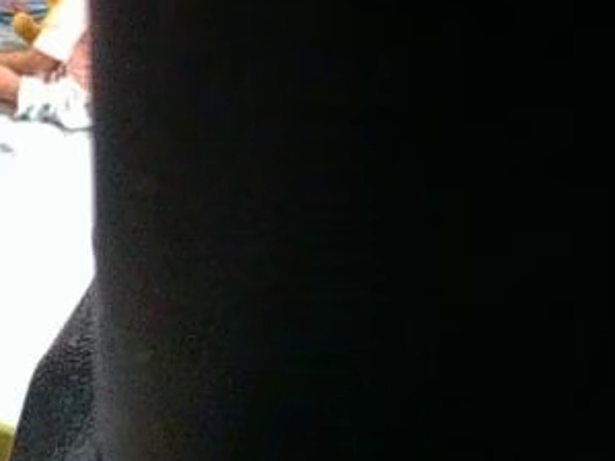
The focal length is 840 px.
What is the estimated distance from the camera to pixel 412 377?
6.3cm

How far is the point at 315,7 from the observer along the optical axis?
0.176 ft

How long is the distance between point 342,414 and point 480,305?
0.51 inches

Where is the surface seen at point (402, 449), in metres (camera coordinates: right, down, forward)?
(0.007, 0.016, 0.066)

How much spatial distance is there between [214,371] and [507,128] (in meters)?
0.027

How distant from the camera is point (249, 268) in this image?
0.199ft

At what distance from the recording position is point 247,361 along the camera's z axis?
0.063 m

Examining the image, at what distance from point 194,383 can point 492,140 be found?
2.8 cm

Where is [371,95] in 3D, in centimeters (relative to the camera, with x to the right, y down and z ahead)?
(0.4, -0.9, 5.6)

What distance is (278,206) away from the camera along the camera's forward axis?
0.193 ft

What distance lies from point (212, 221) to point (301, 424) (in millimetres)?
17

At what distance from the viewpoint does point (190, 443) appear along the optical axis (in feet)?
0.218

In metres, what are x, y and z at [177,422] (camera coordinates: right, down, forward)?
(-0.010, 0.015, 0.066)

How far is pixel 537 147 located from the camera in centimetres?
5.8

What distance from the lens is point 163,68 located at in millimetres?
56

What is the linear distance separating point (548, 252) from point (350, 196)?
0.047 ft

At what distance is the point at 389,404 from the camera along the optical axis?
6.4cm
